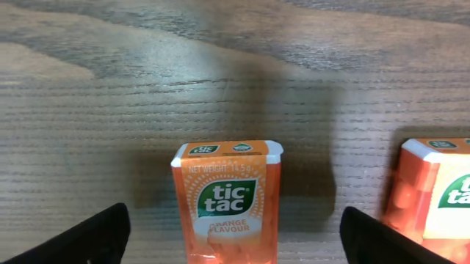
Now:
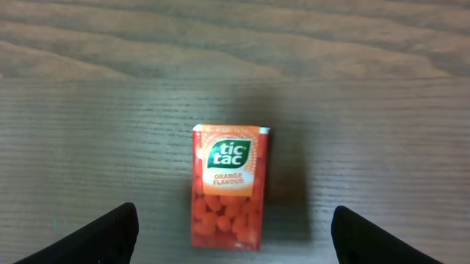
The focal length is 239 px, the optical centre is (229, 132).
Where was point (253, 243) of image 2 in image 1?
out of view
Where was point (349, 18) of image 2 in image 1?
out of view
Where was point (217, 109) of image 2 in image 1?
[447, 121]
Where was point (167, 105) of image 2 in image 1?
[370, 118]
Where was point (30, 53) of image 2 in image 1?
[143, 42]
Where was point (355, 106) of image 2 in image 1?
out of view
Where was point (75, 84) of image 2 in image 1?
[224, 91]
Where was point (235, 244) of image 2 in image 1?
out of view
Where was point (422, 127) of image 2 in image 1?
out of view
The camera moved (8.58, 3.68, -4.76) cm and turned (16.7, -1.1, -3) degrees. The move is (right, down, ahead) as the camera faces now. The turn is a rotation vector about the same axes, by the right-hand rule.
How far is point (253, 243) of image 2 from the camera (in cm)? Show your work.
Match in image 1: out of view, so can't triangulate
Estimated depth ≈ 11.9 cm
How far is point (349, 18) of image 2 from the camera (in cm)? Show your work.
Match in image 1: out of view, so can't triangulate
Estimated depth ≈ 12.4 cm
